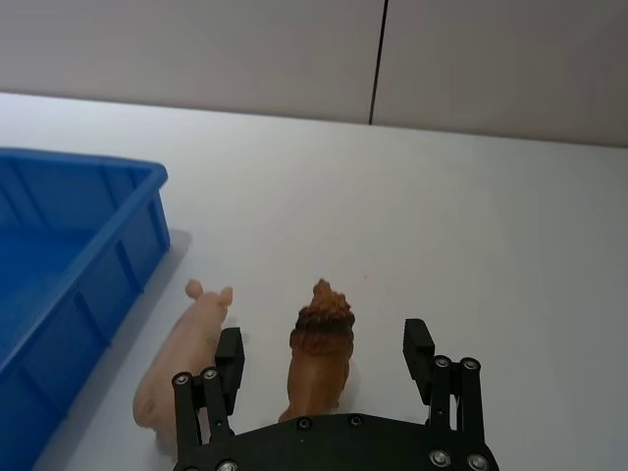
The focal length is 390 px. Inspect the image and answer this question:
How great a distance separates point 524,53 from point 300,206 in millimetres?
324

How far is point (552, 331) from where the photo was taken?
27.8cm

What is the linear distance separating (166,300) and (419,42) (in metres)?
0.403

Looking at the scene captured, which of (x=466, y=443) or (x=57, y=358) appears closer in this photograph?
(x=466, y=443)

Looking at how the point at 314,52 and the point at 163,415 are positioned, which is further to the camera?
the point at 314,52

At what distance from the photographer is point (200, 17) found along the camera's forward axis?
1.560ft

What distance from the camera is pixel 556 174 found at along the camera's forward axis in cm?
44.3

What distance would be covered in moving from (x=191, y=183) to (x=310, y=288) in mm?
189

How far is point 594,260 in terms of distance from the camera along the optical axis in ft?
1.102

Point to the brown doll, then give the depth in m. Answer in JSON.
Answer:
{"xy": [320, 354], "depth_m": 0.199}

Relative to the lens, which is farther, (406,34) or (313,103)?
(313,103)

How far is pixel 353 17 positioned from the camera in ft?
1.482

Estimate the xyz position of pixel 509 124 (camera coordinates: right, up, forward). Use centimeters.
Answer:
(25.7, 14.7, 50.2)

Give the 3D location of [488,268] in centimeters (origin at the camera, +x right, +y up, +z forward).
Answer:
(14.8, -2.7, 32.5)

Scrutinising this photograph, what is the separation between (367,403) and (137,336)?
0.522 ft

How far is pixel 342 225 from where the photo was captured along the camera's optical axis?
363mm

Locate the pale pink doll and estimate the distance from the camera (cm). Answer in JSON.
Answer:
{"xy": [185, 364], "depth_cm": 19.5}

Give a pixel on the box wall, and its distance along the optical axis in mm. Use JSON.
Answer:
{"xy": [119, 265], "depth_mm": 255}

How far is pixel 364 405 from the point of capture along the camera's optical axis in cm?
23.3

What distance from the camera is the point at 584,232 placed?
365mm
